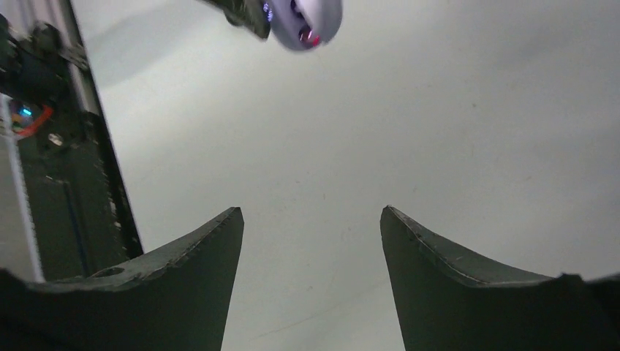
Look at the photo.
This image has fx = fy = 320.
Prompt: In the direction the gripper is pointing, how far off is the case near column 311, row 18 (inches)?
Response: about 3.9 inches

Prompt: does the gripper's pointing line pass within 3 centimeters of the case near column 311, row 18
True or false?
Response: false

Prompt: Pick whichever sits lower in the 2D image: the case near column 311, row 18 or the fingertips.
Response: the fingertips

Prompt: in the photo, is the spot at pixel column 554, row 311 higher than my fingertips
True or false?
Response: false

